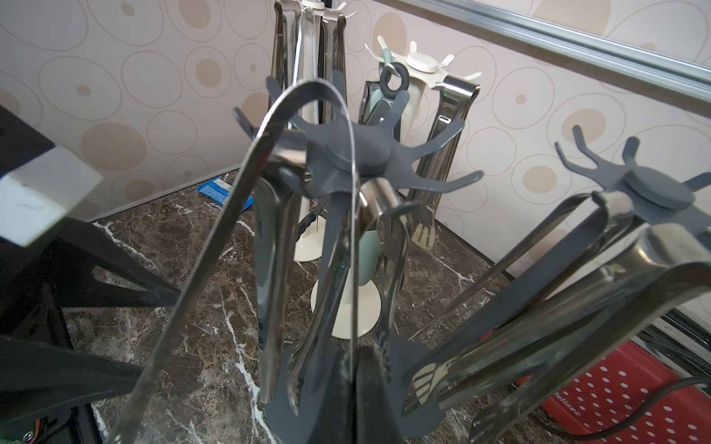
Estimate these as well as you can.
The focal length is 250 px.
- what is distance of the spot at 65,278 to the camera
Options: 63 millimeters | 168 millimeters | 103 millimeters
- 168 millimeters
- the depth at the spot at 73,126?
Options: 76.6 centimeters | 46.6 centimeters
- 46.6 centimeters
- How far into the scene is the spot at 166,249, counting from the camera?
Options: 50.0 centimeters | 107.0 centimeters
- 50.0 centimeters
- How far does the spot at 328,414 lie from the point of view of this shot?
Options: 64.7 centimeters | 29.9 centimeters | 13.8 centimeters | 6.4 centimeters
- 6.4 centimeters
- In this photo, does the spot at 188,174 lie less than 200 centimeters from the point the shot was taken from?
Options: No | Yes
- Yes
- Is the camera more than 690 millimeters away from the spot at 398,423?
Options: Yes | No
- No
